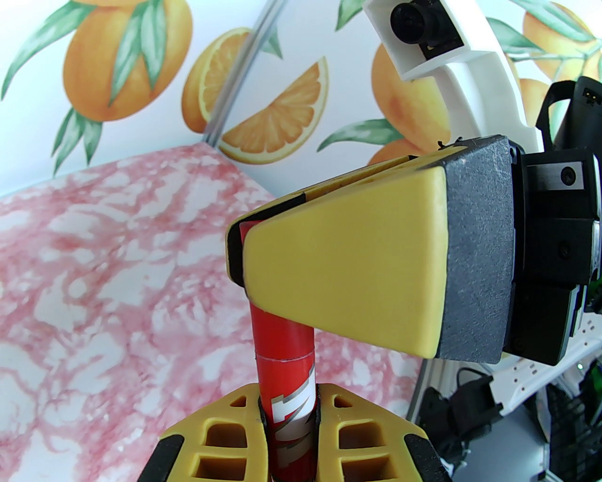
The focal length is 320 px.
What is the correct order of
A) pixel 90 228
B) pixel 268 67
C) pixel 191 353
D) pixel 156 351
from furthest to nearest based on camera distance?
1. pixel 268 67
2. pixel 90 228
3. pixel 191 353
4. pixel 156 351

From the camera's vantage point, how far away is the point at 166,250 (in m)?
0.455

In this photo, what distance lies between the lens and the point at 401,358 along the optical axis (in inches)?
20.74

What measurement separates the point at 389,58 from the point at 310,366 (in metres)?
0.632

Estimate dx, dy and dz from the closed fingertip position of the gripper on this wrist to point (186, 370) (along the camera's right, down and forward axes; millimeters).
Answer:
(-120, 106, 247)

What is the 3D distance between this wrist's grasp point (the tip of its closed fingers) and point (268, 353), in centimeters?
3.2

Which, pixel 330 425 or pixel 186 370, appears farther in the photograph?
pixel 186 370

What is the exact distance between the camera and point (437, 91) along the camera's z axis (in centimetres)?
51.1

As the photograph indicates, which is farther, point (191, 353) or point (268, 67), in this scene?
point (268, 67)

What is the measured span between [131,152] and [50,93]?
0.865 feet

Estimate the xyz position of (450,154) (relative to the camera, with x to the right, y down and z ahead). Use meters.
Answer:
(0.036, -0.020, 0.063)

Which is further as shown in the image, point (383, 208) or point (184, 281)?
point (184, 281)

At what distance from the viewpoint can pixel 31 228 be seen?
0.341 meters

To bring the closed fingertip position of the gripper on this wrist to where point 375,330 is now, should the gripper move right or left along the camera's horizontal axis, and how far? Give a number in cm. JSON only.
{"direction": "right", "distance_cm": 2.0}

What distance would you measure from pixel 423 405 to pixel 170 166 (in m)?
0.666

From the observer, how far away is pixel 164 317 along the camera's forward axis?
0.374 m

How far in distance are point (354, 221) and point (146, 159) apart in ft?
2.115

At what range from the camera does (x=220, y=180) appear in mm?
665

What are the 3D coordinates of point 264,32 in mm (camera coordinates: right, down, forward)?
(-63, -482, 606)

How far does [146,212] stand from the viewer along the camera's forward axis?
488 millimetres

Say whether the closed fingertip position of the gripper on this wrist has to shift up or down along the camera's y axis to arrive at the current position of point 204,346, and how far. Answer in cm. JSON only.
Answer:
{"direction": "down", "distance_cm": 8.5}

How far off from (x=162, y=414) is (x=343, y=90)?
64.3cm

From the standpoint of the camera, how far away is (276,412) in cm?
7.0

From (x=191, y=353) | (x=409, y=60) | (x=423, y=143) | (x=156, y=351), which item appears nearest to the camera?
(x=409, y=60)

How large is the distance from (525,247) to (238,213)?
0.560 meters

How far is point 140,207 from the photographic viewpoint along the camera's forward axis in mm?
491

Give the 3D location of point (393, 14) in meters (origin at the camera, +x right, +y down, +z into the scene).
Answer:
(0.039, -0.089, 0.093)
